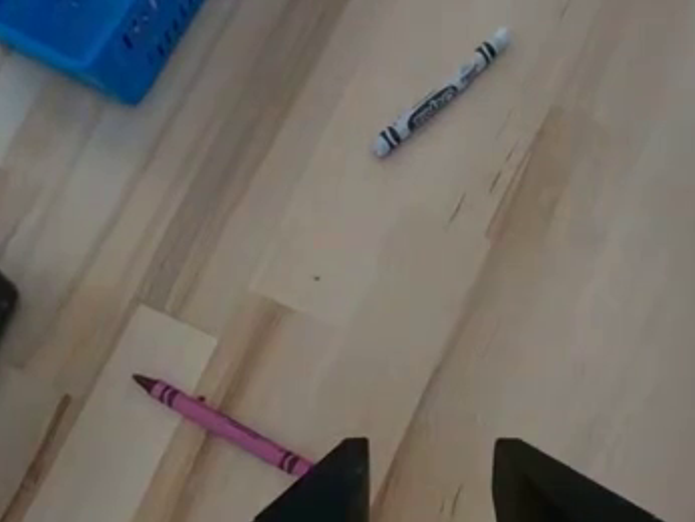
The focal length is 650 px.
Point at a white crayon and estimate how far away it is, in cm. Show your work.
Position in the image: (420, 115)
Opposite edges: (374, 153), (509, 35)
Size in pixels = √((509 − 374)² + (153 − 35)²) = 179 px
Actual size ≈ 8.5 cm
Distance = focal length × actual size ÷ size in pixels = 650 × 8.5 ÷ 179 = 30.9 cm
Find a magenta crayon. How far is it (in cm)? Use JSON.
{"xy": [223, 426], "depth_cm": 28.2}
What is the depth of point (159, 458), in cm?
28.6
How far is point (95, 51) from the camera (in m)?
0.252
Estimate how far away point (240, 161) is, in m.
0.305
